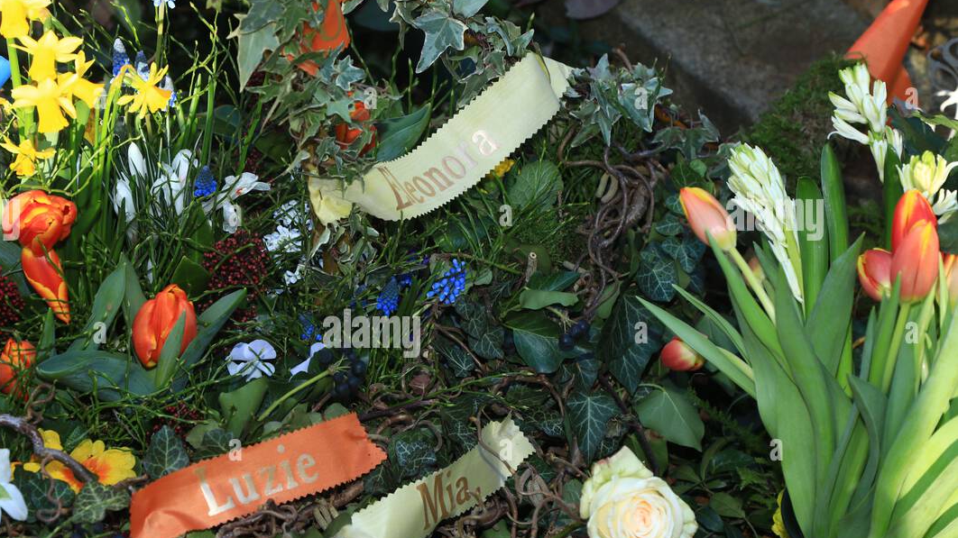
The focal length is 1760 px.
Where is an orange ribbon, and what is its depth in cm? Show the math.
Location: (251, 481)
Edge pixels: (132, 523), (368, 441)
Size in the image = sqrt((368 - 132)^2 + (523 - 441)^2) = 250 px
True size: about 16.1 cm
Distance from the camera = focal length * true size / size in the image = 1760 * 16.1 / 250 = 113.3 cm
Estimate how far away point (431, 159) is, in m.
1.28
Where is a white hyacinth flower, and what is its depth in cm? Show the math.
Location: (767, 205)
Edge pixels: (740, 144), (802, 299)
Size in the image = sqrt((802 - 740)^2 + (299 - 144)^2) = 167 px
True size: about 10.6 cm
Distance from the camera = focal length * true size / size in the image = 1760 * 10.6 / 167 = 111.7 cm
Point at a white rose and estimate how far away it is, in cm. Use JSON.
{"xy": [634, 517], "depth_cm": 111.0}
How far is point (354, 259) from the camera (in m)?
1.26
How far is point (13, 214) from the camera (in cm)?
120.5
